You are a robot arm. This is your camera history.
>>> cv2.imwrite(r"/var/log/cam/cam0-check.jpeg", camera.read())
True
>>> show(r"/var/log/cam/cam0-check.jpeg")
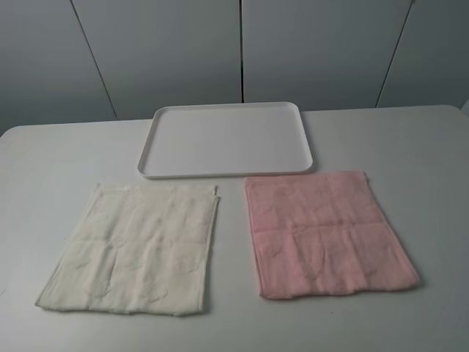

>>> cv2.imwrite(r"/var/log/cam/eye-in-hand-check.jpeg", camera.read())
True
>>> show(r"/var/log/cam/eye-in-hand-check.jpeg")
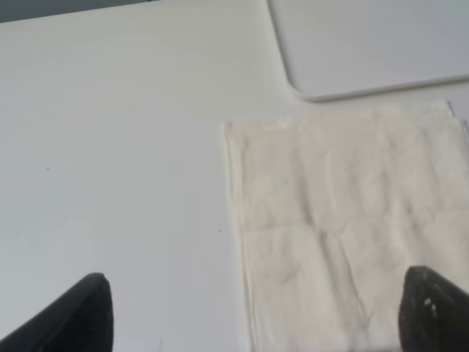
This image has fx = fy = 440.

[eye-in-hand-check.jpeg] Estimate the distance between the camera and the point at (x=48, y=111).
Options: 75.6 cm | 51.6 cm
51.6 cm

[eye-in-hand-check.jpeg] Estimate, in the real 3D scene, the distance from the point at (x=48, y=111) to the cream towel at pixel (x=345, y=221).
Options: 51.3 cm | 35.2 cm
35.2 cm

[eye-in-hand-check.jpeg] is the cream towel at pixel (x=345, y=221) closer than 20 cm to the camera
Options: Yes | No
No

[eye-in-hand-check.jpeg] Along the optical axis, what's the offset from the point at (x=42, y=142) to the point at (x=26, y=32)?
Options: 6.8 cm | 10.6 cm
10.6 cm

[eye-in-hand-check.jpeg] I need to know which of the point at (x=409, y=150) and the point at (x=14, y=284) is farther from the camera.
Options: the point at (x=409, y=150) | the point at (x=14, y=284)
the point at (x=409, y=150)

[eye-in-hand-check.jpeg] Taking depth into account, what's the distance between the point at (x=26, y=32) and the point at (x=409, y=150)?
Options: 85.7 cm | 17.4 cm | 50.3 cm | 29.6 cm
50.3 cm

